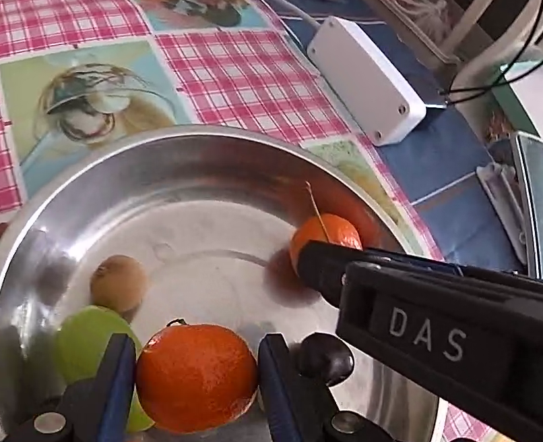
In this image, the depth of pixel [387, 207] is roughly 30.0 cm.
In this image, the depth of pixel [9, 49] is roughly 23.2 cm.
In this image, the depth of pixel [42, 126] is roughly 21.8 cm.
